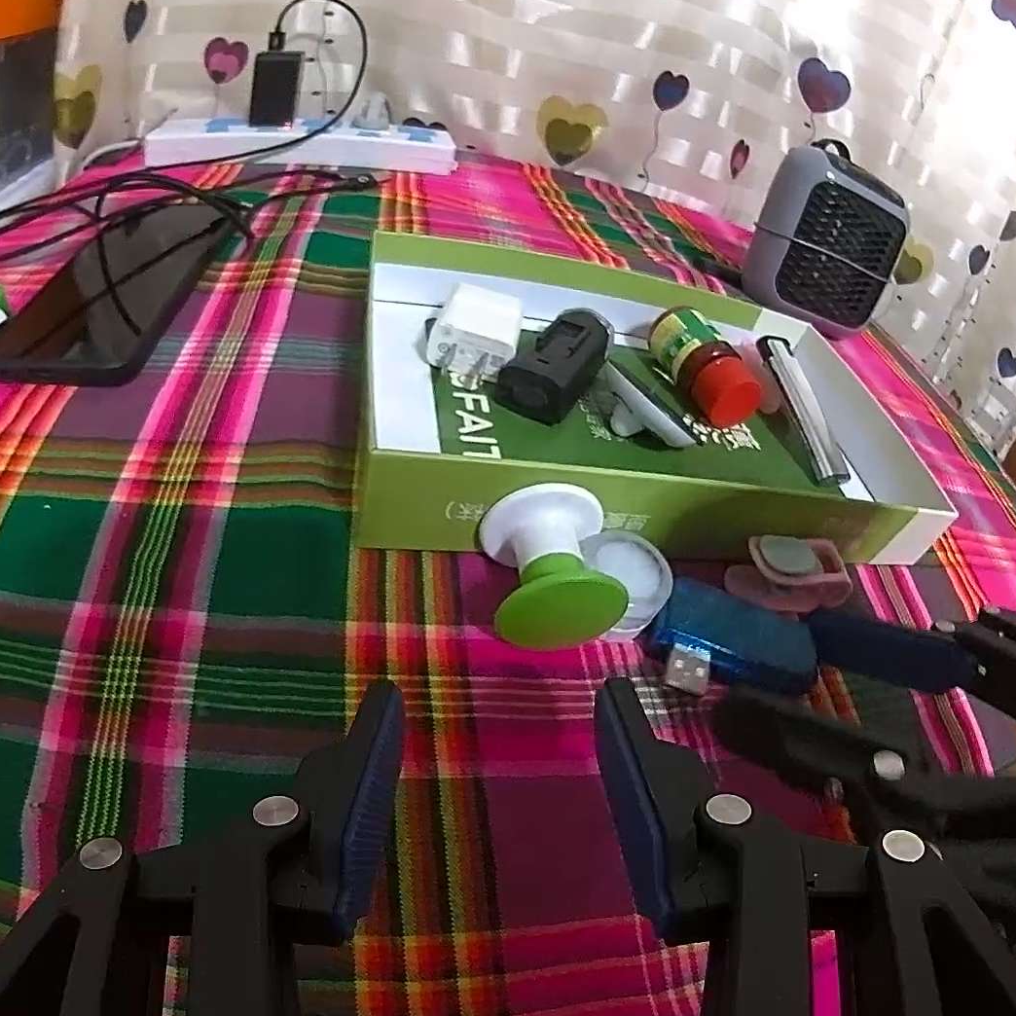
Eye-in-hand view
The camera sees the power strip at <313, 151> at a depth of 37.6 centimeters.
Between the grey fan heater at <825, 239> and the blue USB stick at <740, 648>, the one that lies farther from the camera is the grey fan heater.
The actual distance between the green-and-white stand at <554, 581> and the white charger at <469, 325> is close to 12.0 centimeters.
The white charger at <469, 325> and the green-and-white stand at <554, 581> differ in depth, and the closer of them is the green-and-white stand.
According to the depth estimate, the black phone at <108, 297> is 20.2 centimeters from the camera.
